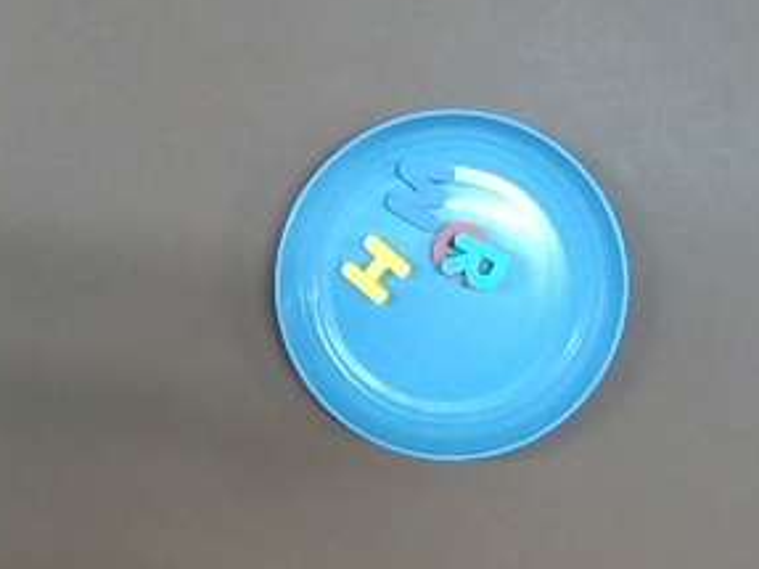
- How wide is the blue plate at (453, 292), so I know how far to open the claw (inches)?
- About 7.8 in across.
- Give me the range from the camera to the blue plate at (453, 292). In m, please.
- I'd estimate 0.590 m.
